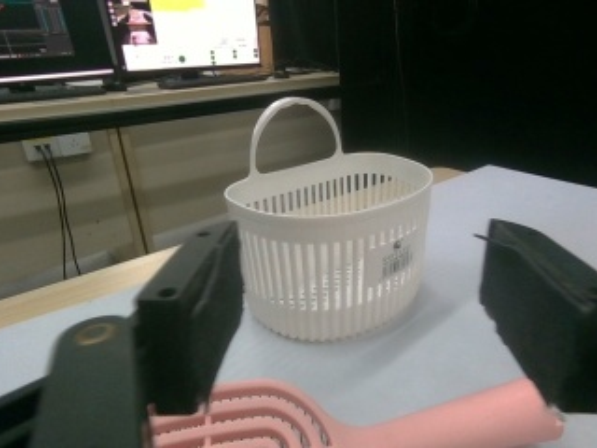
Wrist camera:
What's the range from the camera to the spot at x=124, y=202?
A: 5 ft
B: 3 ft

A

depth from camera for the spot at x=439, y=308
Answer in feet. A rough figure will do.

1 ft

Tell me how far into the scene the spot at x=8, y=88 sits, measured from the camera.
A: 5 ft
B: 9 ft

A

Is the spot at x=47, y=331 at less than 0.4 ft from the camera?
A: Yes
B: No

B

Find the depth of the spot at x=204, y=124.
A: 8 ft
B: 5 ft

B

